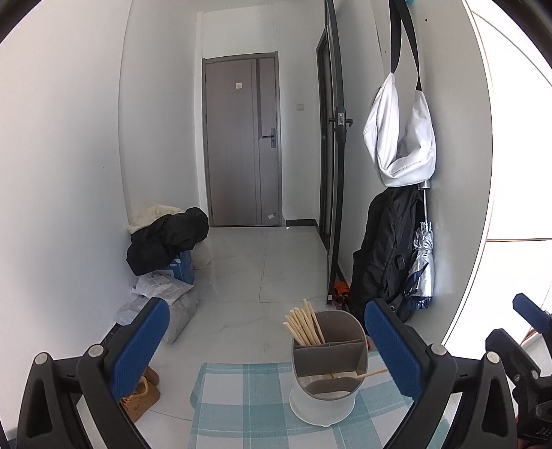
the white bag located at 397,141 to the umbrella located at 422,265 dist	321 millimeters
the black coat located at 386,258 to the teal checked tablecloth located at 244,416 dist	488 millimeters
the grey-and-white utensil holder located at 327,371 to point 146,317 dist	319 millimeters
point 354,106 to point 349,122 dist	139 millimeters
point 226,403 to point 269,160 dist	2392 millimeters
